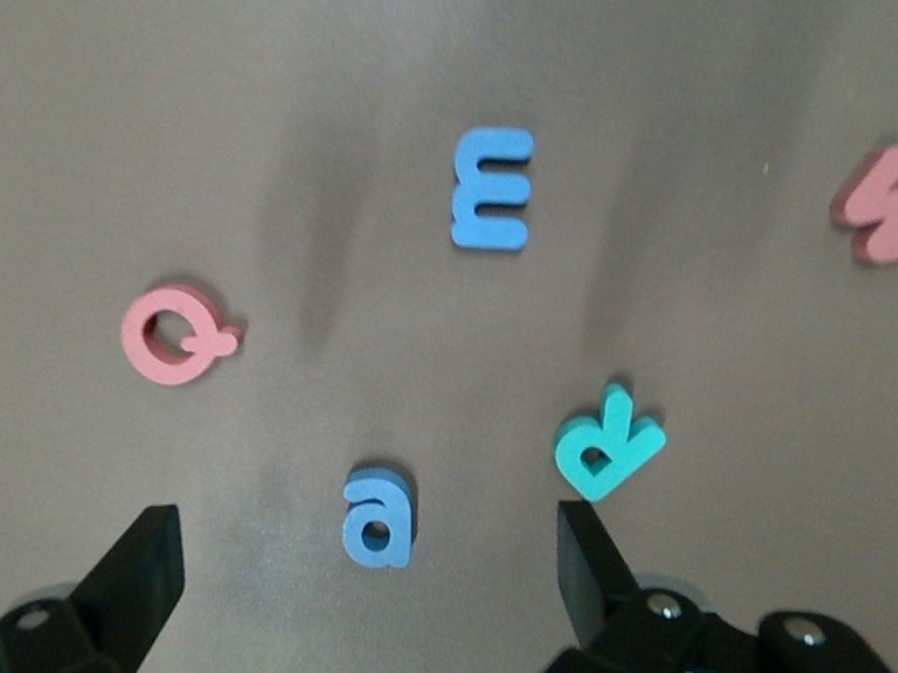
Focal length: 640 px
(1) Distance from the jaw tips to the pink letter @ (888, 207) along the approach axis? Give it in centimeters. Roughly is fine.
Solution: The pink letter @ (888, 207): 4 cm.
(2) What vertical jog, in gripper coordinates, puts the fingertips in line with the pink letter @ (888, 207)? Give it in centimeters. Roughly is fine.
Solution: Move 8 cm up.
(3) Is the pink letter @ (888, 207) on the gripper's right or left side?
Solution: From what I can see, right.
